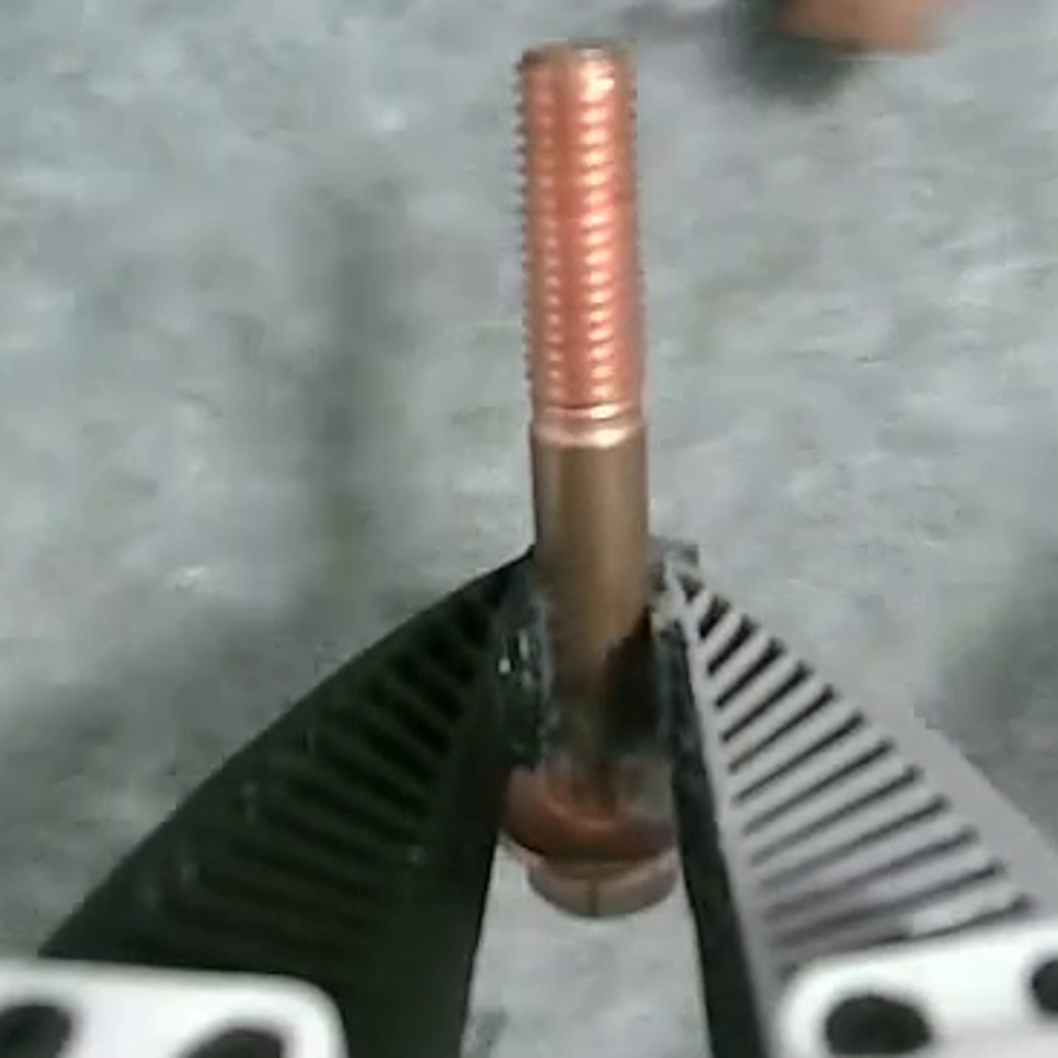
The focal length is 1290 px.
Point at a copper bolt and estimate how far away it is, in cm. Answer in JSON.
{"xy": [589, 823], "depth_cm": 13.1}
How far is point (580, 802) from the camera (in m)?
0.130
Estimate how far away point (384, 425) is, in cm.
17.0
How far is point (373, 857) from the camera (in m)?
0.090
